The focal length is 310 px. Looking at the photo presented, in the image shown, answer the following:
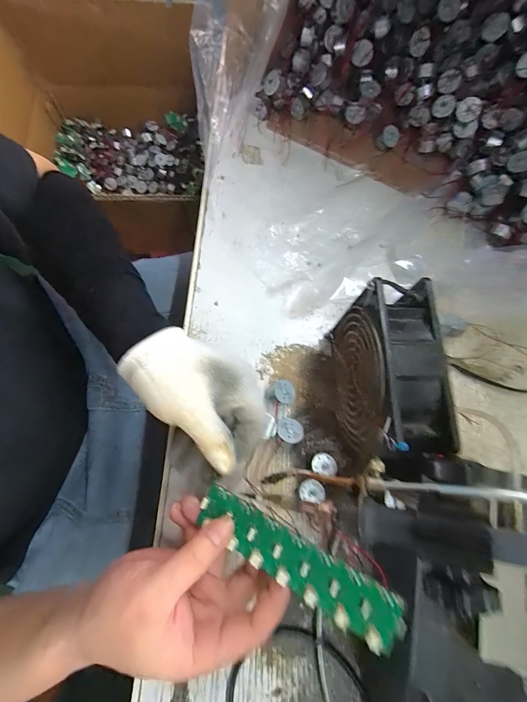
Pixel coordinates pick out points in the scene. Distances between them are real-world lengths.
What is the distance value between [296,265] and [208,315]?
0.112 meters

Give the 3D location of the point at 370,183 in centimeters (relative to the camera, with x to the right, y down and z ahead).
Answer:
(12.9, -20.4, 37.5)

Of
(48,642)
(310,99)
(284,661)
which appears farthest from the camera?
(310,99)

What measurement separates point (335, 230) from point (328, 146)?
0.375 feet

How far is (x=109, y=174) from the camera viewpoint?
648 millimetres

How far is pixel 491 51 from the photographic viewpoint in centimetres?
33.8

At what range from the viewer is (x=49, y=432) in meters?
0.324

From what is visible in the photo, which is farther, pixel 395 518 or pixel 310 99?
pixel 310 99

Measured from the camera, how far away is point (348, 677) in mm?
250

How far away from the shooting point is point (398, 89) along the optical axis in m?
0.373

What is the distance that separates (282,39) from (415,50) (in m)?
0.155

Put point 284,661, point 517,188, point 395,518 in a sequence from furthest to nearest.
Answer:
point 517,188, point 284,661, point 395,518

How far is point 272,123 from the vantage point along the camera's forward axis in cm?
38.2

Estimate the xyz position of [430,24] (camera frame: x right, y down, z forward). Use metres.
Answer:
(0.187, -0.366, 0.346)

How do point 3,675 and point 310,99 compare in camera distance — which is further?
point 310,99

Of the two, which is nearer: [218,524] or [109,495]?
[218,524]

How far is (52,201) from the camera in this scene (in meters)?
0.284

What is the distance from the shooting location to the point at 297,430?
0.930ft

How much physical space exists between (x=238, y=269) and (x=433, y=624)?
333mm

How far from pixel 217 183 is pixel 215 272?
0.115 metres

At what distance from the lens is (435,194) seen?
1.168 feet

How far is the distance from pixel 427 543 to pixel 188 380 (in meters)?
0.165

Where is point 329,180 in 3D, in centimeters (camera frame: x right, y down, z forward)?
(7.9, -20.7, 37.4)
